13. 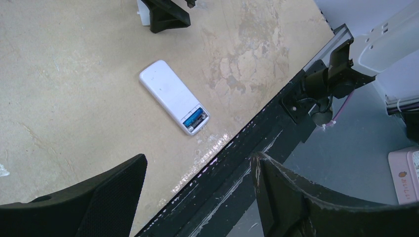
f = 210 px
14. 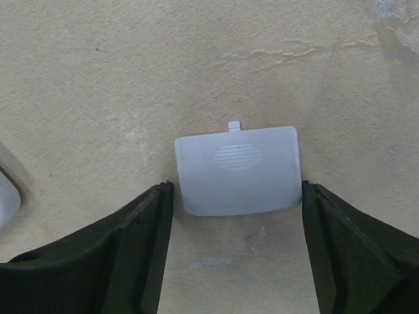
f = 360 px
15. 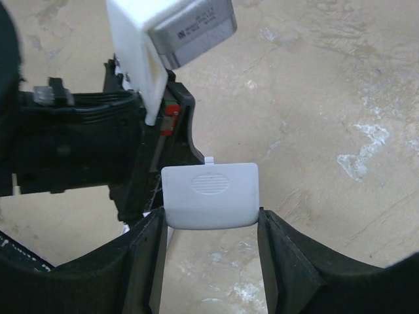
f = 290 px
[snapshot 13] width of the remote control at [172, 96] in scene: 53 millimeters.
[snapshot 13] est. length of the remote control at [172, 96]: 135 millimeters.
